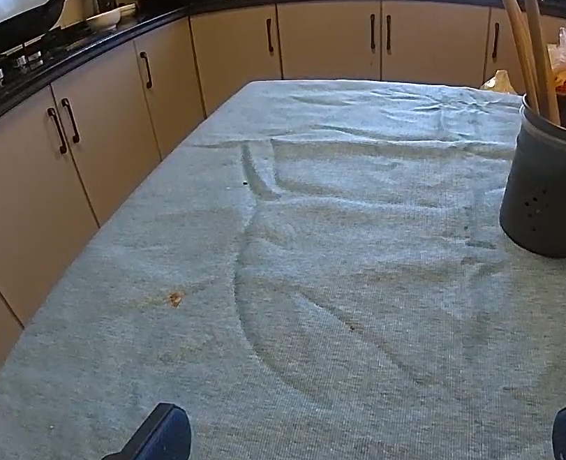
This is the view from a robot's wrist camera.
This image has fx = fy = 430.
Which one is closer up, pixel (x=489, y=339) or pixel (x=75, y=135)? Format: JSON
Answer:
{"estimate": "pixel (x=489, y=339)"}
Of the two, pixel (x=186, y=274) and the dark counter @ (x=67, y=62), which is closest to the camera? Format: JSON
Answer:
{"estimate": "pixel (x=186, y=274)"}
Report the point-to-point distance between the light blue cloth @ (x=375, y=363) and the dark counter @ (x=67, y=62). (in cm) Format: JSON
Answer:
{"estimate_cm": 111.3}
What depth does the camera see the light blue cloth @ (x=375, y=363) at (cm)? Format: JSON
Answer:
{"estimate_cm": 21.8}
Which object lies further away from the lens, pixel (x=241, y=368) or pixel (x=200, y=56)? Format: JSON
Answer:
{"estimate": "pixel (x=200, y=56)"}
So how far away from us is pixel (x=407, y=392) in this picture (cm)? Format: JSON
Answer:
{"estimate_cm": 20.0}
Distance from camera to pixel (x=426, y=216): does it exceed 60 cm? Format: JSON
Answer:
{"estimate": false}
